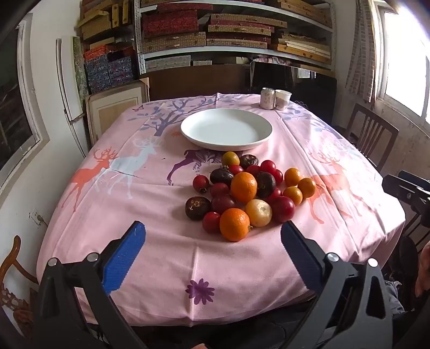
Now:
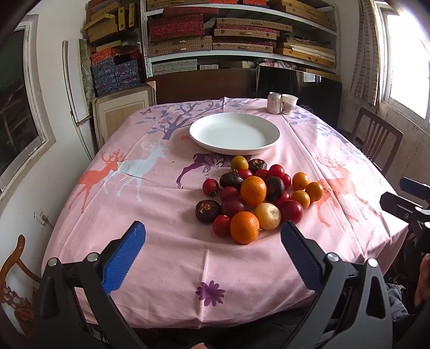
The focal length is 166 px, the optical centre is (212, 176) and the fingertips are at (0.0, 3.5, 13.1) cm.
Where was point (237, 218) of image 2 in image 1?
[227, 214]
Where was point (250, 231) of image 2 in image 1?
[240, 228]
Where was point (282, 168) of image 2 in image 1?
[273, 163]
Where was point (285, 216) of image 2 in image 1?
[276, 213]
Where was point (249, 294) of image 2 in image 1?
[239, 292]
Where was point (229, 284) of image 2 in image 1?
[219, 282]
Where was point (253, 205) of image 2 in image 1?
[243, 202]
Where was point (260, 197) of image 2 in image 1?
[250, 194]
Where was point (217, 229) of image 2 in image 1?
[206, 226]
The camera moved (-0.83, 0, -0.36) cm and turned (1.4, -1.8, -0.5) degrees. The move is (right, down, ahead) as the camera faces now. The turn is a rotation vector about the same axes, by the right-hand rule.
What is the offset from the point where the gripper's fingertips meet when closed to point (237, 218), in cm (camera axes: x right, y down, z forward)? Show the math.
Same point in image 1: (227, 214)
Lens distortion: small
Without the rotation = (227, 214) rotated by (-1.4, 1.8, 0.5) degrees = (232, 219)
Parallax in x = 232 − 237 = -5 px, too small to triangulate
Depth ≈ 21.1 cm
Right of the camera = (x − centre x) × depth ÷ focal length = (237 − 212) × 21.1 ÷ 166 = 3.2 cm
Down from the camera = (y − centre y) × depth ÷ focal length = (218 − 176) × 21.1 ÷ 166 = 5.3 cm
Offset = (right, down, depth) − fingertips = (3.2, 5.3, 21.1) − (0.0, 3.5, 13.1) = (3.2, 1.8, 8.0) cm
Between the fingers? no
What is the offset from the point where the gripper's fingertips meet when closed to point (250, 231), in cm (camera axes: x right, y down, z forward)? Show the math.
Same point in image 1: (240, 228)
Lens distortion: small
Without the rotation = (240, 228) rotated by (-1.4, 1.8, 0.5) degrees = (245, 233)
Parallax in x = 245 − 250 = -5 px, too small to triangulate
Depth ≈ 20.2 cm
Right of the camera ≈ 4.9 cm
Down from the camera ≈ 7.1 cm
Offset = (right, down, depth) − fingertips = (4.9, 7.1, 20.2) − (0.0, 3.5, 13.1) = (4.9, 3.6, 7.1) cm
Between the fingers? no
